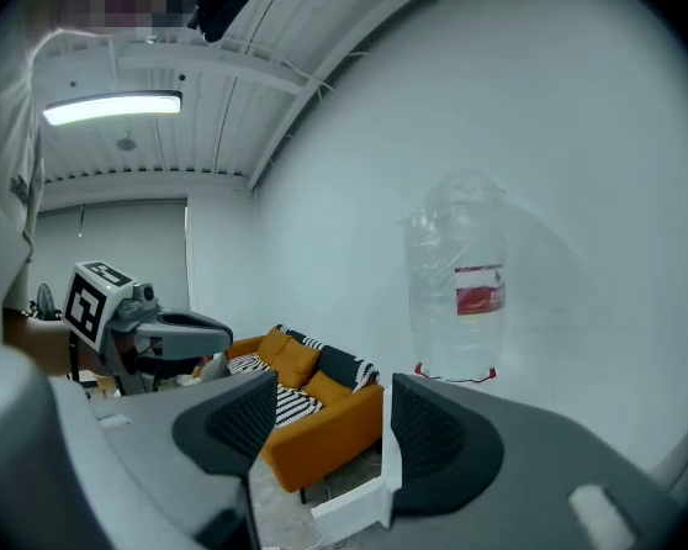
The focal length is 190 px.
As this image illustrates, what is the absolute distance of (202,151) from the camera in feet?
5.942

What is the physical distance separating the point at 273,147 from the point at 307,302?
5.939ft

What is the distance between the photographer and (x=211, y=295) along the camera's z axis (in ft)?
7.473

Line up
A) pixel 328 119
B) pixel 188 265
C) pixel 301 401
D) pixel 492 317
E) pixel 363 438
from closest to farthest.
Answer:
pixel 492 317, pixel 363 438, pixel 301 401, pixel 328 119, pixel 188 265

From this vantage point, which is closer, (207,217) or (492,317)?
(492,317)

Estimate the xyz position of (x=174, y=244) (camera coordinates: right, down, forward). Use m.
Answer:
(-2.541, -0.481, 2.199)

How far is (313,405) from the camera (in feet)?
3.313

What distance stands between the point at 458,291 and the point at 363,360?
35.14 inches

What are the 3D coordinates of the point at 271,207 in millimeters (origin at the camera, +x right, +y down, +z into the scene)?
(-917, -869, 2233)

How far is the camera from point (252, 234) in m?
2.694

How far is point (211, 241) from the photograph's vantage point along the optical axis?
7.708ft

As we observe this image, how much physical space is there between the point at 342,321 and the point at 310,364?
1.435 ft

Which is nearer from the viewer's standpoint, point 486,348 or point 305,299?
point 486,348

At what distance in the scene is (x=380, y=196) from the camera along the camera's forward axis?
3.165 feet

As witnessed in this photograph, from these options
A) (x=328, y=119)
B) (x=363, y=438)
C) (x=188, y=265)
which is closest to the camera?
(x=363, y=438)

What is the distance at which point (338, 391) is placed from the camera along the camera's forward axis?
1038mm

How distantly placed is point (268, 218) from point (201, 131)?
1.366 metres

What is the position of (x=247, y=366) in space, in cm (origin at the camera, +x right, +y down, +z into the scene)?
(-94.9, 90.3, 158.7)

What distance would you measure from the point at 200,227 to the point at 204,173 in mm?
878

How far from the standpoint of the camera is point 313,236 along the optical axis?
1.504 meters

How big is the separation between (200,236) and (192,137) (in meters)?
1.331

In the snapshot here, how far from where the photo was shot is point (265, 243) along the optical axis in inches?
97.04

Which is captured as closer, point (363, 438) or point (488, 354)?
point (488, 354)
